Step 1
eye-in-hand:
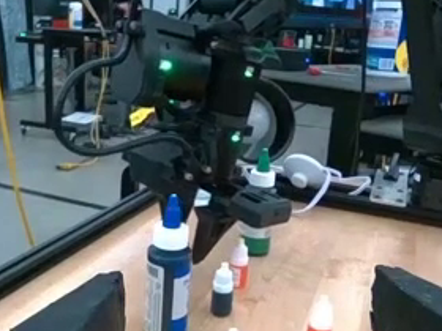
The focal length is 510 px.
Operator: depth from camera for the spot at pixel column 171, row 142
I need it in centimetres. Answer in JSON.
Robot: {"answer_cm": 41.4}
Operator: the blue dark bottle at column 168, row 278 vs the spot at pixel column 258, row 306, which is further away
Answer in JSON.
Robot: {"answer": "spot at pixel column 258, row 306"}
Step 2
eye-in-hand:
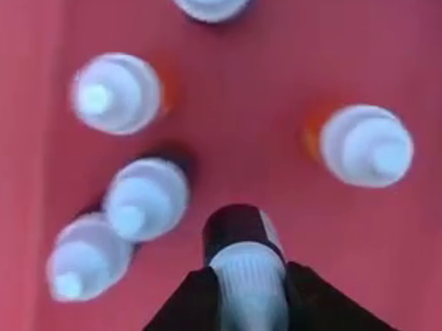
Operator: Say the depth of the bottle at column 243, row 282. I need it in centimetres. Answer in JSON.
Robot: {"answer_cm": 9.4}
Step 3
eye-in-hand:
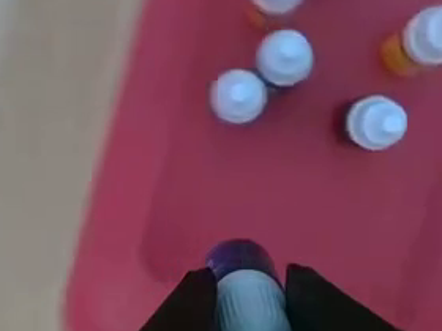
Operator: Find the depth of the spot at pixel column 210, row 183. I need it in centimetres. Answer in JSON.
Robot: {"answer_cm": 21.1}
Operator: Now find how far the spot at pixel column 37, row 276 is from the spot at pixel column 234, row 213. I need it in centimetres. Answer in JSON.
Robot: {"answer_cm": 8.9}
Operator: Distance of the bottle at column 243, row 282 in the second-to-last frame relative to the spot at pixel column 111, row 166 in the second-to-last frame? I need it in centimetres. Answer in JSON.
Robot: {"answer_cm": 7.0}
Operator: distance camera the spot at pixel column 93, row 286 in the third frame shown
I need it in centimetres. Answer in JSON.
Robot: {"answer_cm": 21.3}
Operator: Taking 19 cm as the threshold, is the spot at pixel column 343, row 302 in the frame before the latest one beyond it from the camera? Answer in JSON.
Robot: {"answer": false}
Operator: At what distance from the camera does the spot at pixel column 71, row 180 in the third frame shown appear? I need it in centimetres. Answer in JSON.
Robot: {"answer_cm": 21.2}
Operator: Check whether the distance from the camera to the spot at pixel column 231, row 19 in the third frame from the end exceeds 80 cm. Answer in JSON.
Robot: {"answer": false}
